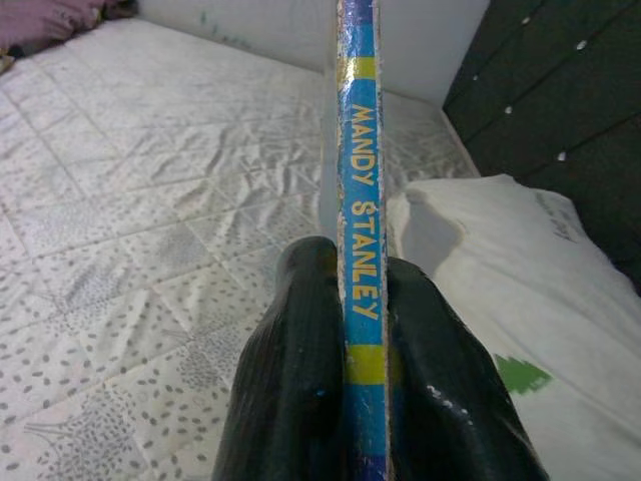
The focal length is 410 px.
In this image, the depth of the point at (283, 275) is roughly 8.5 cm.
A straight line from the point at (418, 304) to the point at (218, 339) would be 45.3 cm long.
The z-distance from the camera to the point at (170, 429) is 39.7 cm.
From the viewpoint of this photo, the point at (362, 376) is 6.4 cm away.
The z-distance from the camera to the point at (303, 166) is 86.4 cm.
